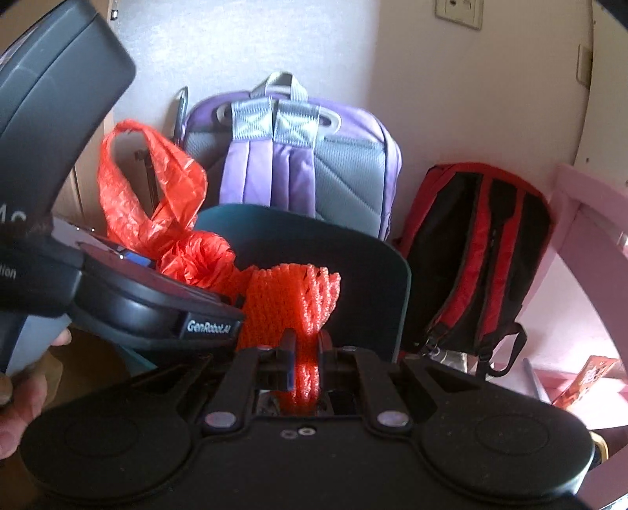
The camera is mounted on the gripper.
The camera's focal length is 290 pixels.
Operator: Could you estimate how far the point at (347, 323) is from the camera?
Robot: 0.33 m.
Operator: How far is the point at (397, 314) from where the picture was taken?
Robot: 0.21 m.
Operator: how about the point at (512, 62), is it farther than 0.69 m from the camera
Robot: No.
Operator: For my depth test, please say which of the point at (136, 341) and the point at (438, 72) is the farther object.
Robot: The point at (438, 72).
